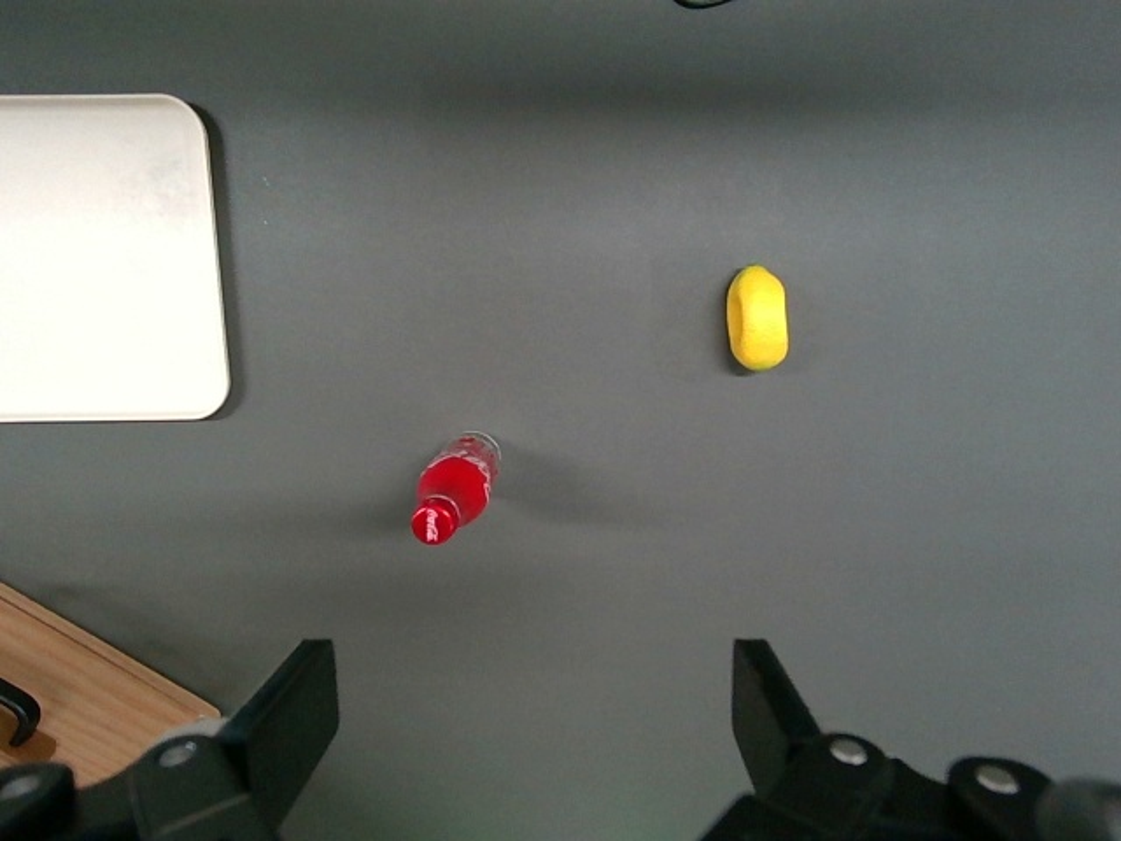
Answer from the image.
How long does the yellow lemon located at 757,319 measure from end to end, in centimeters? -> Approximately 8.6 centimeters.
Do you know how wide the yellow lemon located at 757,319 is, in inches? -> Approximately 1.9 inches.
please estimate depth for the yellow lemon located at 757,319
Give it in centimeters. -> Approximately 53.8 centimeters.
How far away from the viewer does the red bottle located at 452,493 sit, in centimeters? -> Approximately 44.8 centimeters.
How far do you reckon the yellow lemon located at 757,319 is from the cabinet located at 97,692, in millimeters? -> Approximately 644 millimeters.
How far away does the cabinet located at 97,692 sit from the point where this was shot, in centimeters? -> Approximately 57.9 centimeters.
